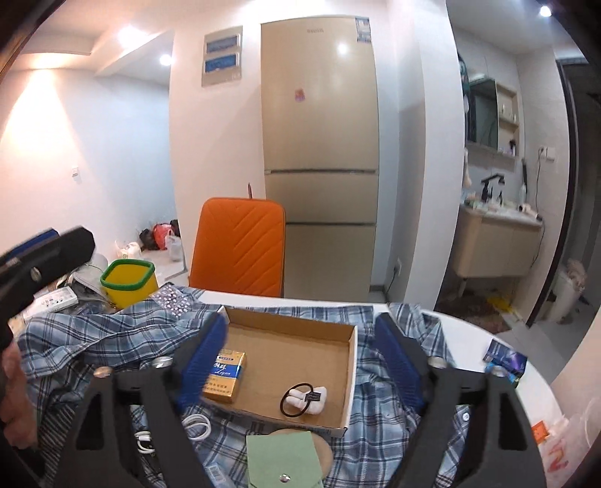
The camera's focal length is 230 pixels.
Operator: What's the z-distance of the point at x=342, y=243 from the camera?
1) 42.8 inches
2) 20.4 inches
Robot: 1
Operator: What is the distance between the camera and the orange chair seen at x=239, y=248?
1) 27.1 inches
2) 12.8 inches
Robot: 1
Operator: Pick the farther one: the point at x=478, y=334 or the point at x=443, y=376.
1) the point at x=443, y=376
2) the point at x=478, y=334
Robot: 2
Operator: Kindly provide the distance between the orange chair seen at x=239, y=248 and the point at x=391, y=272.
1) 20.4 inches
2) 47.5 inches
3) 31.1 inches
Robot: 2
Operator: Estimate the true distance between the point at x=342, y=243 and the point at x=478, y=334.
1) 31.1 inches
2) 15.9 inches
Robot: 1
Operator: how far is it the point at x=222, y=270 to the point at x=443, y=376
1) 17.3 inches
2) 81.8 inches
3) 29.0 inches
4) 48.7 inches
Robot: 3
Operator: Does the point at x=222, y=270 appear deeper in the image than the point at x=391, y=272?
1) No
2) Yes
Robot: 1
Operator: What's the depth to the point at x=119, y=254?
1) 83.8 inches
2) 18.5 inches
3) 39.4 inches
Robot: 1
